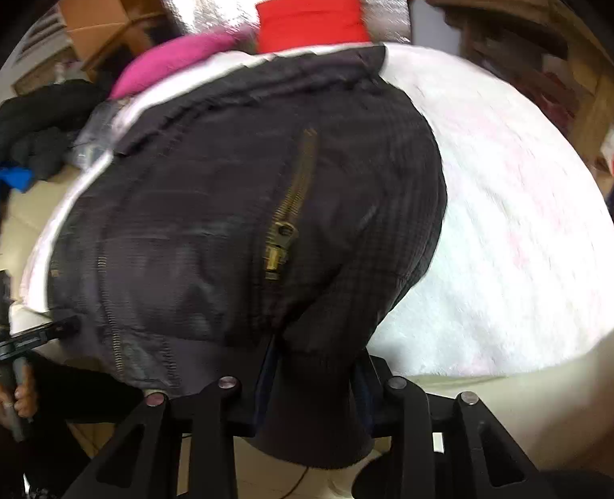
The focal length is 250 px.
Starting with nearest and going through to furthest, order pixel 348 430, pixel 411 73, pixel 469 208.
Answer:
pixel 348 430 < pixel 469 208 < pixel 411 73

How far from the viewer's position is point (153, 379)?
0.137 metres

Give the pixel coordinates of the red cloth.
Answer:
(308,19)

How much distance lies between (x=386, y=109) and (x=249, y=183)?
6.17 inches

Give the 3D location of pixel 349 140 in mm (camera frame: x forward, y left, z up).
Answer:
(189, -35, 91)

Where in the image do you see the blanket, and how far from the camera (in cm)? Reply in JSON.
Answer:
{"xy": [504, 228], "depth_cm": 14.8}

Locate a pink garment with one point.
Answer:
(176,64)

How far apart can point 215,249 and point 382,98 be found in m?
0.238

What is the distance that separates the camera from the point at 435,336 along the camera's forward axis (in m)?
0.132

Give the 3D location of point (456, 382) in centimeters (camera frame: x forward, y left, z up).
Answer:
(11.7, -9.5, -8.1)

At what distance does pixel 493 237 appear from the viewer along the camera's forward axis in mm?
146

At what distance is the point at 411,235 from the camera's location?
4.99 inches

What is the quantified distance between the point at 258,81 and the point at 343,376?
0.343 meters

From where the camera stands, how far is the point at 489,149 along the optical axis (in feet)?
0.594

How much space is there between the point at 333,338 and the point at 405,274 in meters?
0.048

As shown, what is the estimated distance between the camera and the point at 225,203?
6.62 inches

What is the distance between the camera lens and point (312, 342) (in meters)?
0.104

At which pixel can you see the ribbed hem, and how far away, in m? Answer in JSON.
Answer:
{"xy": [316, 420], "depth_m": 0.096}

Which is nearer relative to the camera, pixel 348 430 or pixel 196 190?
pixel 348 430

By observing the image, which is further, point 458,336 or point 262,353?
point 458,336

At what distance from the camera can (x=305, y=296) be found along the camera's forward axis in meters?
0.125
